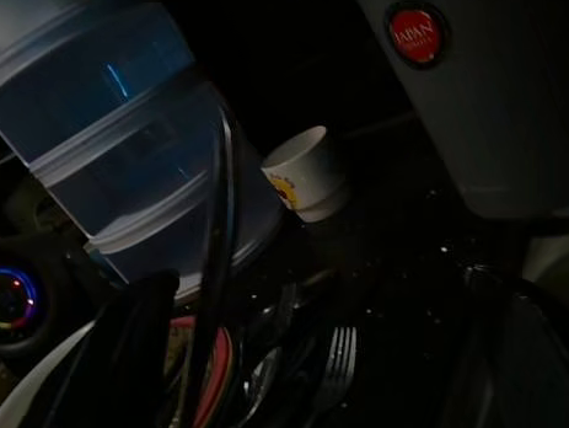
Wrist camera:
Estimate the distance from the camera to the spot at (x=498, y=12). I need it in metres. 0.291 m.
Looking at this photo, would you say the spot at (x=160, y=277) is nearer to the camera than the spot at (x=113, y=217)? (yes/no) Yes.
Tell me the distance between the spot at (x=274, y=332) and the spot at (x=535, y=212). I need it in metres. 0.220 m.
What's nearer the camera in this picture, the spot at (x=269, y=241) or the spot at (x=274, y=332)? The spot at (x=274, y=332).
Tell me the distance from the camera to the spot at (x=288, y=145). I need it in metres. 0.588 m.
